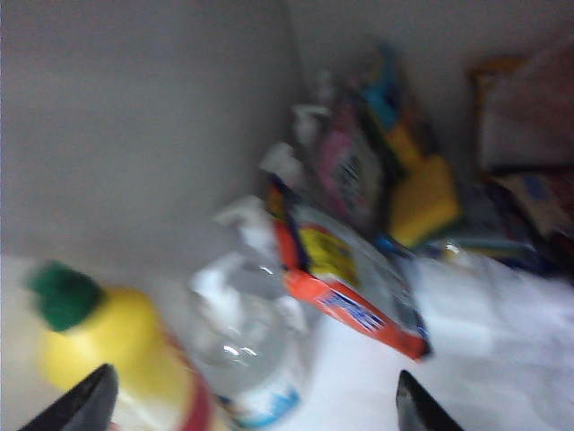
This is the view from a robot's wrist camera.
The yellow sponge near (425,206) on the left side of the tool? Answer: Nope
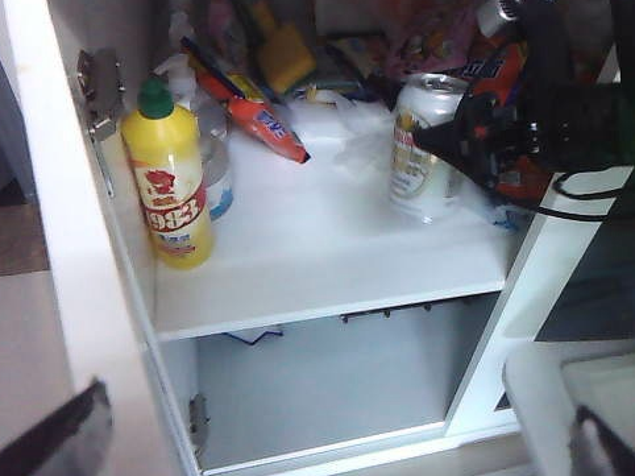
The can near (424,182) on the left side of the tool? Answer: Nope
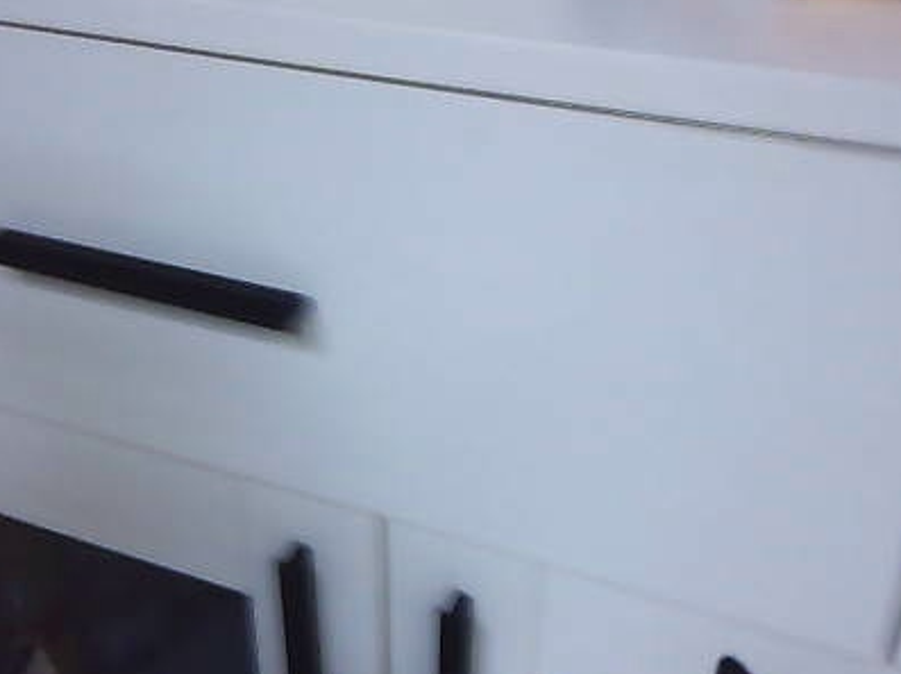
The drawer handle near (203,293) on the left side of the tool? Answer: Yep
